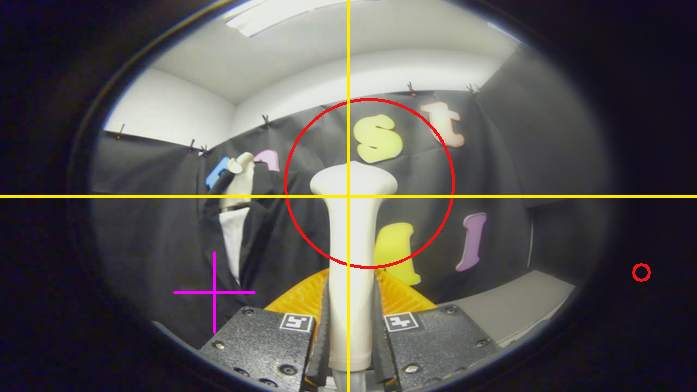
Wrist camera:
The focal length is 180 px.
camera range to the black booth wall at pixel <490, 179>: 0.594 metres.
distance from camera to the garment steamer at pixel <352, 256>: 0.122 metres.
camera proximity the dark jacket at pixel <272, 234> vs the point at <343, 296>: The point at <343, 296>.
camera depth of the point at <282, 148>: 0.806 metres.
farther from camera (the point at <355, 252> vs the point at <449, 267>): The point at <449, 267>.
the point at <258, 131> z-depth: 0.856 metres.
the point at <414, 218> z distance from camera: 0.648 metres.
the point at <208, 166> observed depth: 0.864 metres.
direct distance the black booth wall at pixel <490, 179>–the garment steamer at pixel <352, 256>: 0.781 metres.
